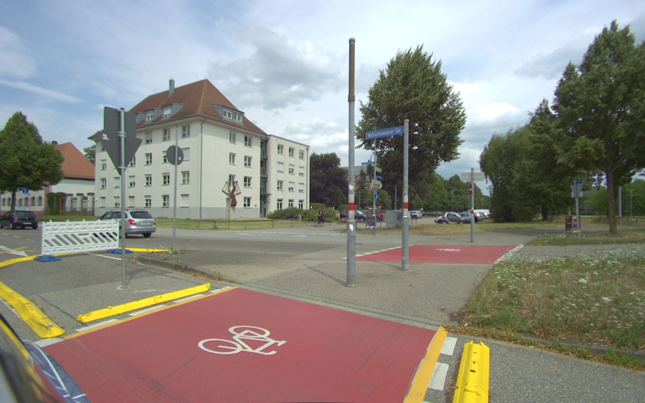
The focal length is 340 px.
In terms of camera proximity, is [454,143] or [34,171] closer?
[454,143]

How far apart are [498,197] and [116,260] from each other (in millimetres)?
40558

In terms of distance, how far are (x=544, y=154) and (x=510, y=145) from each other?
17.5 metres

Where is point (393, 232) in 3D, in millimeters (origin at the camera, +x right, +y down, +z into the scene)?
(4979, 2044, 21848)

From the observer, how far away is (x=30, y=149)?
3371 centimetres

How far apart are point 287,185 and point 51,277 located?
152 feet

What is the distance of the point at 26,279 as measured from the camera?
22.5 feet

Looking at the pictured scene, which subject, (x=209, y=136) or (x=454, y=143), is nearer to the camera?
(x=454, y=143)

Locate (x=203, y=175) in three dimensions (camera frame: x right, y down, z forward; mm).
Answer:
(-13352, -2827, 39080)

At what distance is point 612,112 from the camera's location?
17629mm

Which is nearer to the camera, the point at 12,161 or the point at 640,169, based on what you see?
the point at 640,169

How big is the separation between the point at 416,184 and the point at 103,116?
67.8ft

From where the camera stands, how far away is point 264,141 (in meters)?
49.4

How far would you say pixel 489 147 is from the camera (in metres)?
38.0

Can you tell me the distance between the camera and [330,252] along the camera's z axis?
1173 cm

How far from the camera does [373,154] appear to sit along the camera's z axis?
74.8 ft

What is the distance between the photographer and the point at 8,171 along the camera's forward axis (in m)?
33.0

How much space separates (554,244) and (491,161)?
24.0m

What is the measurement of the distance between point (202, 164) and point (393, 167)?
2496 centimetres

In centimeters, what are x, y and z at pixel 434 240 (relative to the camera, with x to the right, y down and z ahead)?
(606, 201, 1728)

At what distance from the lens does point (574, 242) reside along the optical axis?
1536cm

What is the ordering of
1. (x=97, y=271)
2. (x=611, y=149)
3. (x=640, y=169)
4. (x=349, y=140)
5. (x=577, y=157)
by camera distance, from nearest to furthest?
(x=349, y=140), (x=97, y=271), (x=577, y=157), (x=611, y=149), (x=640, y=169)

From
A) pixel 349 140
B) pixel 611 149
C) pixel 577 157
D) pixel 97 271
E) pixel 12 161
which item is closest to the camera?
pixel 349 140
